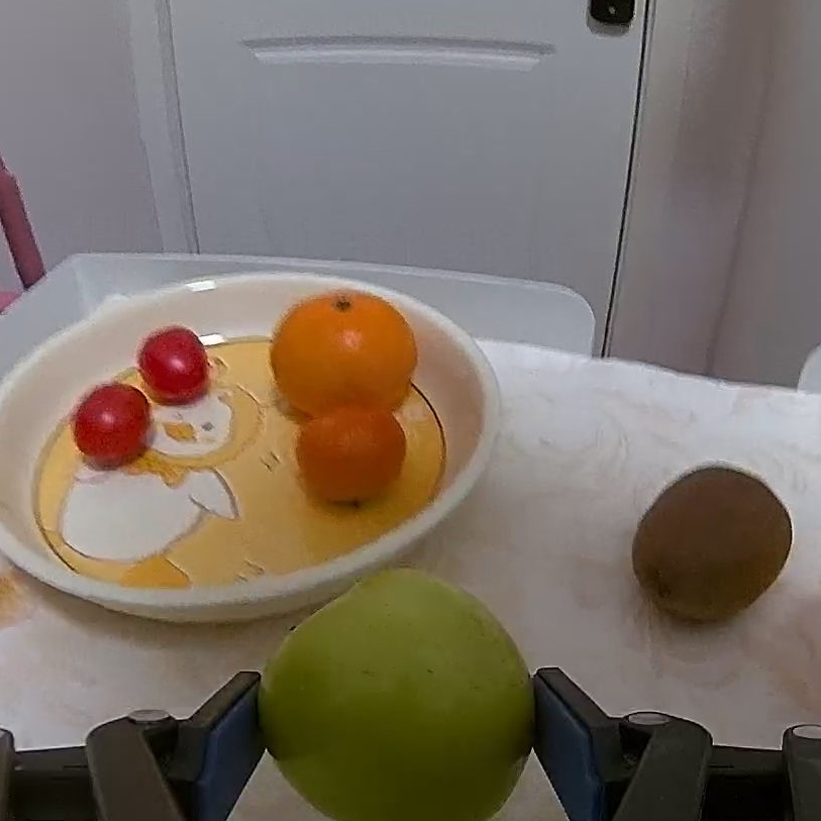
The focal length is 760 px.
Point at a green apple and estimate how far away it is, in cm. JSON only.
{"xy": [397, 703], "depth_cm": 12.1}
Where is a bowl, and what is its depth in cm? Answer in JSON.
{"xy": [452, 380], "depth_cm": 29.5}
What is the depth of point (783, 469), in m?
0.292
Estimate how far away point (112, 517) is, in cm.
26.3
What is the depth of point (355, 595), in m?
0.137
